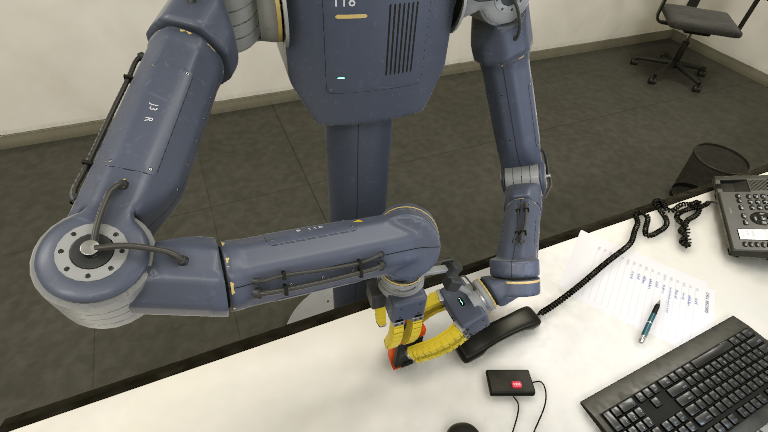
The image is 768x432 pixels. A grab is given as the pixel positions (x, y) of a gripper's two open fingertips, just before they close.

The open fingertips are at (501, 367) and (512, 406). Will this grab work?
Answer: Yes

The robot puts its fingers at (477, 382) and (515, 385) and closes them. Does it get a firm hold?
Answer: No

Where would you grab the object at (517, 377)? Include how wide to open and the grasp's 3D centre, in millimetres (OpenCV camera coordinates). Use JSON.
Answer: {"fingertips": [[505, 365], [511, 408]], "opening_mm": 81, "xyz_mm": [234, 320, 808]}

